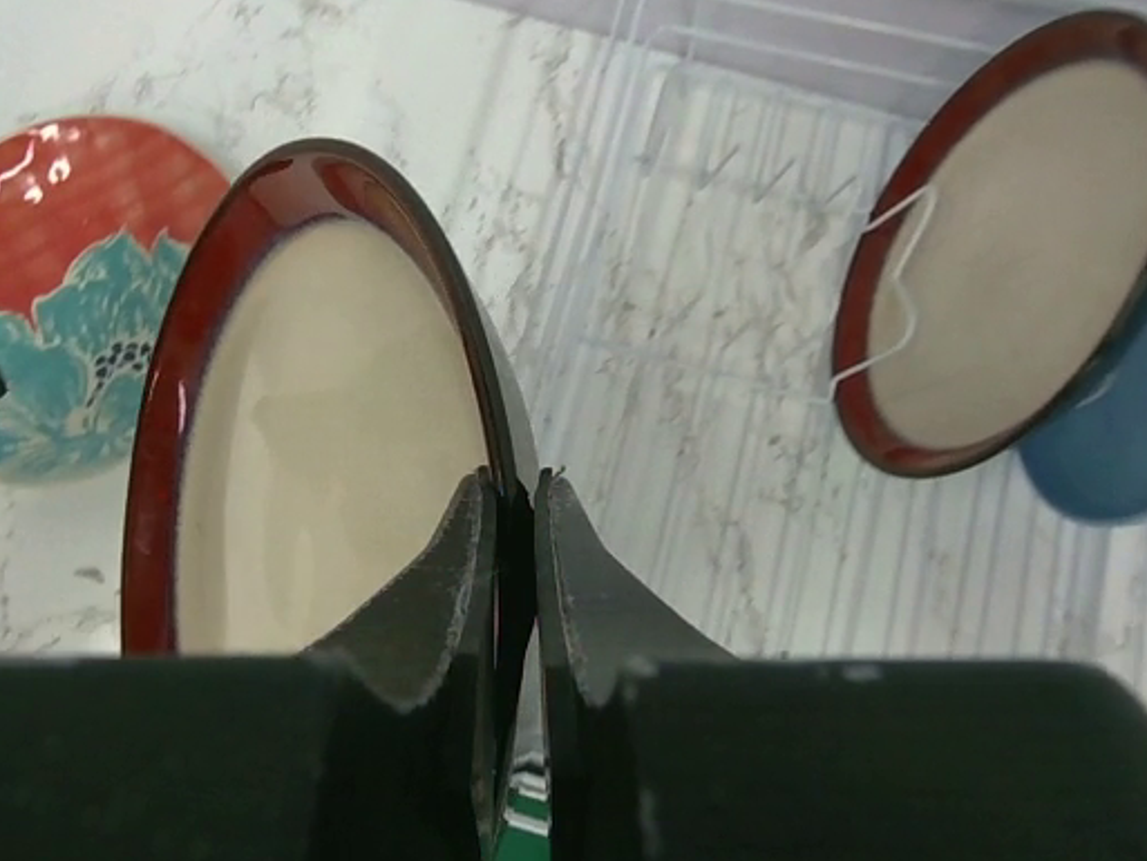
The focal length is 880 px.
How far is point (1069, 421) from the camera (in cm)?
39.0
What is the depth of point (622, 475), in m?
0.459
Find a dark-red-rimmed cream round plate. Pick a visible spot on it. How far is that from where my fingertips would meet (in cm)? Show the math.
Where the fingertips would meet: pixel (518, 497), depth ≈ 14.9 cm
Dark-red-rimmed cream round plate: pixel (1043, 173), depth ≈ 36.1 cm
Ahead = object depth - fingertip depth = 36.1 - 14.9 = 21.2 cm
Right of the fingertips ≈ 21.6 cm
Down from the fingertips ≈ -10.5 cm
Straight-line distance = sqrt(ahead^2 + right^2 + down^2) = sqrt(21.2^2 + 21.6^2 + (-10.5)^2) = 32.0 cm
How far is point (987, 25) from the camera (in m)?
0.423
